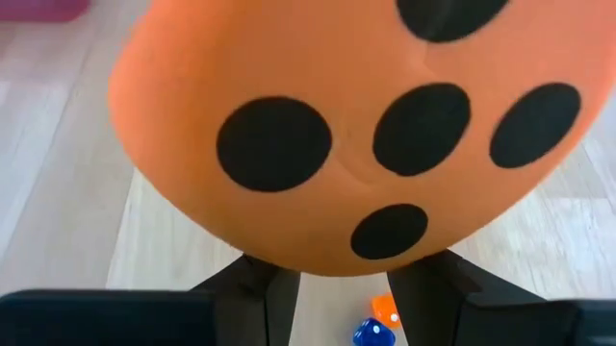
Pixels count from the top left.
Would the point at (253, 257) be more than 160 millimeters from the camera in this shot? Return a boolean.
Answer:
false
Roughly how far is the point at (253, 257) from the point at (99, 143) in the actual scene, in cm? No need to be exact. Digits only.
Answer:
19
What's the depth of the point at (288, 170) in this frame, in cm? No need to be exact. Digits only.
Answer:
6
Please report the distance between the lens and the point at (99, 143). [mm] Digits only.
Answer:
209
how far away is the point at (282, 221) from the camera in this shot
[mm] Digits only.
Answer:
64
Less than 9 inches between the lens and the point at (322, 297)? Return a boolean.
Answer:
true
